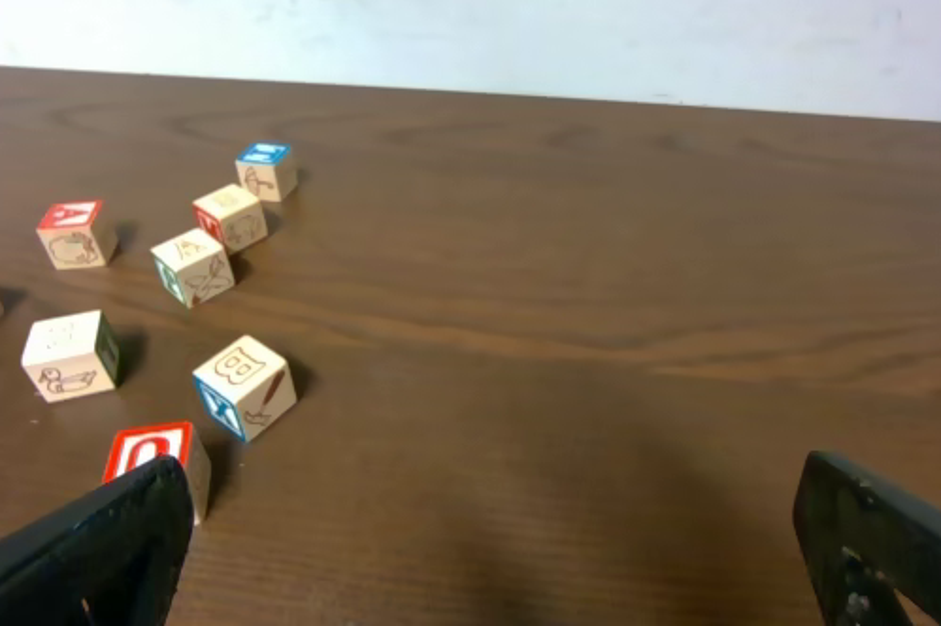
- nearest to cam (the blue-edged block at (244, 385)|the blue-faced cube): the blue-edged block
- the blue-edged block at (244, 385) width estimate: 4.2 cm
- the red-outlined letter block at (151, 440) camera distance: 24.3 cm
